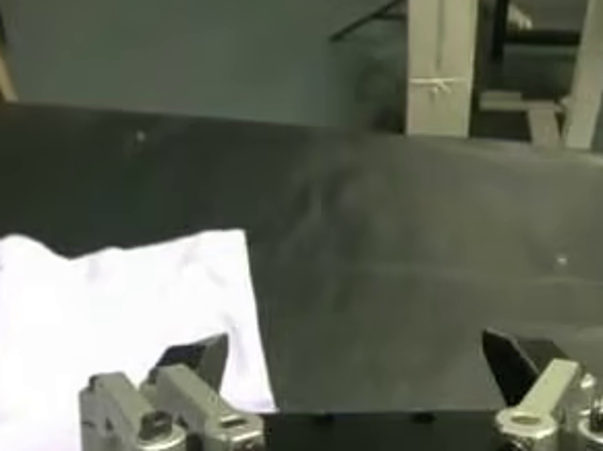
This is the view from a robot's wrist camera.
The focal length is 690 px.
measured depth of the sleeve at pixel x=106, y=313:
13.7 inches
pixel x=119, y=301 distance from lens:
13.9 inches
pixel x=446, y=336 camera depth:
12.9 inches
less depth (pixel x=560, y=197 vs pixel x=467, y=96):
Pixel x=560, y=197
distance between the sleeve at pixel x=106, y=313 and pixel x=280, y=234:
4.1 inches
